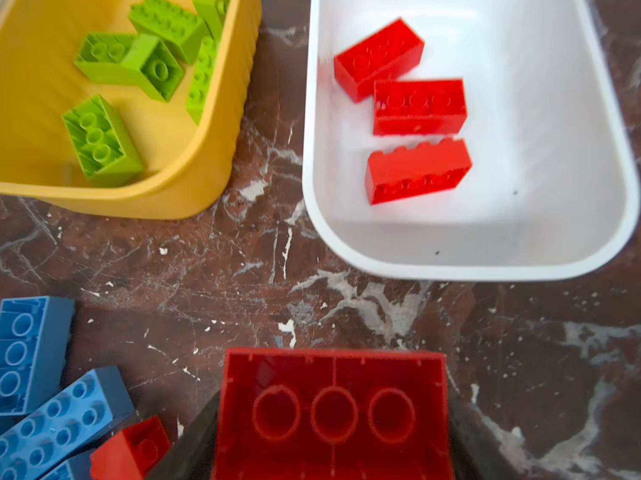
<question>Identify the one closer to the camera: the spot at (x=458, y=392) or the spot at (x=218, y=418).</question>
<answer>Between the spot at (x=458, y=392) and the spot at (x=218, y=418), the one closer to the camera is the spot at (x=218, y=418).</answer>
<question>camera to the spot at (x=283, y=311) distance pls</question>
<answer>The spot at (x=283, y=311) lies at roughly 197 mm from the camera.</answer>
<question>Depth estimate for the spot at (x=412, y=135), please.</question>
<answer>The z-distance from the camera to the spot at (x=412, y=135) is 215 mm.</answer>
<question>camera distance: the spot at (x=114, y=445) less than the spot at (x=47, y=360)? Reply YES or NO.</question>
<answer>YES</answer>
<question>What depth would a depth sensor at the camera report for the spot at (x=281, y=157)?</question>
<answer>From the viewpoint of this photo, the spot at (x=281, y=157) is 230 mm away.</answer>
